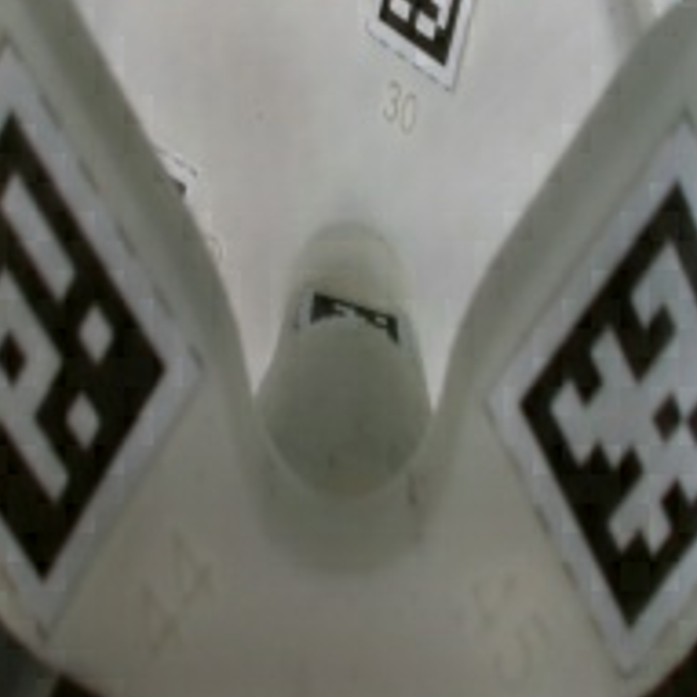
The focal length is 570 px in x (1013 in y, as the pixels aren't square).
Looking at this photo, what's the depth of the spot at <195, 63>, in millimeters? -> about 158 mm
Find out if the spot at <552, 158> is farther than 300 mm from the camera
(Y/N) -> N
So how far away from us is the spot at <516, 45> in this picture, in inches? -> about 6.1 in
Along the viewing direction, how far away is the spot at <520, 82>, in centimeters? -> about 15.7 cm
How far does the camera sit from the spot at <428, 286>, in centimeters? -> about 16.9 cm
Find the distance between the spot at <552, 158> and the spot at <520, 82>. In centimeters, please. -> about 1.6 cm
